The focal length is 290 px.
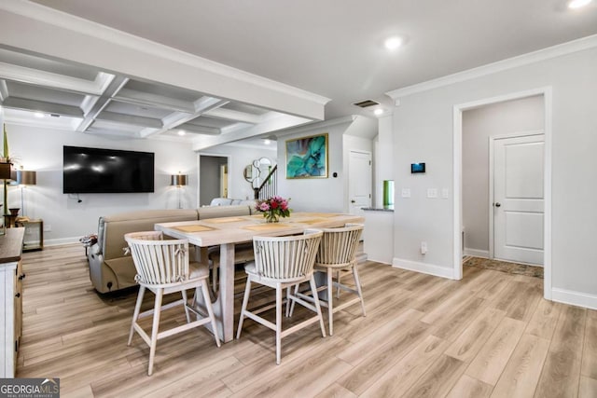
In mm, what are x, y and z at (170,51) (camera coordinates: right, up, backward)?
(-1269, 1458, -2854)

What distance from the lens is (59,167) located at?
237 inches

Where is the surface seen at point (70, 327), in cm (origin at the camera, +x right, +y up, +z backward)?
(-191, -108, -242)

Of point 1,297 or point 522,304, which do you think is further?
point 522,304

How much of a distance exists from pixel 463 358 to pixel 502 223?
10.9 feet

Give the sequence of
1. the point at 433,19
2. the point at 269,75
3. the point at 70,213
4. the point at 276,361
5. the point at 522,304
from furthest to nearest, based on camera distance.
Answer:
the point at 70,213, the point at 269,75, the point at 522,304, the point at 433,19, the point at 276,361

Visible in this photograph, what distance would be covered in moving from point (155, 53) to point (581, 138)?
13.7 ft

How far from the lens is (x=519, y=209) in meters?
4.31

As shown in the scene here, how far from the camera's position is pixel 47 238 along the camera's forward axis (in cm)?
589

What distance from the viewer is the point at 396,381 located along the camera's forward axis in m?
1.74

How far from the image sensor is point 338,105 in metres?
4.74

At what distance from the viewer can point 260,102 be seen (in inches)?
145

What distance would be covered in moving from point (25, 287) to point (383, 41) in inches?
188

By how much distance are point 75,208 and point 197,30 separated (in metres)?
5.63

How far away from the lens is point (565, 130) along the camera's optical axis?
2.85 meters

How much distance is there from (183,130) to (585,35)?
6.64 metres

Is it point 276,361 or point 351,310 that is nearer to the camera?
point 276,361

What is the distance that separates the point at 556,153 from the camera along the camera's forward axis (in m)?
2.90

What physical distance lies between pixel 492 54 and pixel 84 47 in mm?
3866

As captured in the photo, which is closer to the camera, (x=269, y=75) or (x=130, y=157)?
(x=269, y=75)

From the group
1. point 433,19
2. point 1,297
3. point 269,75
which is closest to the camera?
point 1,297

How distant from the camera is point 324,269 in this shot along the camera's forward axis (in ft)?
8.10

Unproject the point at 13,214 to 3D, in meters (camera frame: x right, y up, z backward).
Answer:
(-4.82, -0.27, -4.88)
